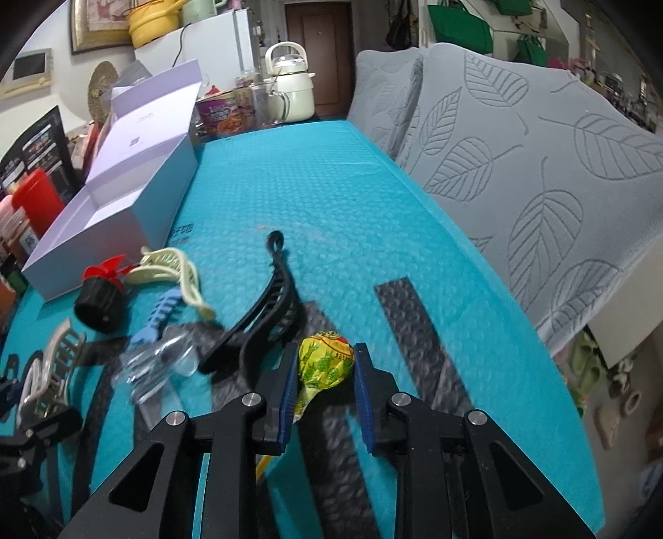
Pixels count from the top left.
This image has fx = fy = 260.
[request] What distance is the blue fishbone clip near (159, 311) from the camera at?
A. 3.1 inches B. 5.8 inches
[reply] B. 5.8 inches
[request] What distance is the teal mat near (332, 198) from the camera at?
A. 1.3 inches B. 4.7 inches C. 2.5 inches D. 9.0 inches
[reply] D. 9.0 inches
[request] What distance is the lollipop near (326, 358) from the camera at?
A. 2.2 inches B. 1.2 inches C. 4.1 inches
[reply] C. 4.1 inches
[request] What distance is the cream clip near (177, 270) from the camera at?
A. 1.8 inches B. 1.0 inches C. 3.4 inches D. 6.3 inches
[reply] D. 6.3 inches
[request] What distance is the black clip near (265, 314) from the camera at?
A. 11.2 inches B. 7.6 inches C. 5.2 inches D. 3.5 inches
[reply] C. 5.2 inches
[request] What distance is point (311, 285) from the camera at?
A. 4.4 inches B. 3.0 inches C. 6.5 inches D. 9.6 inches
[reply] C. 6.5 inches
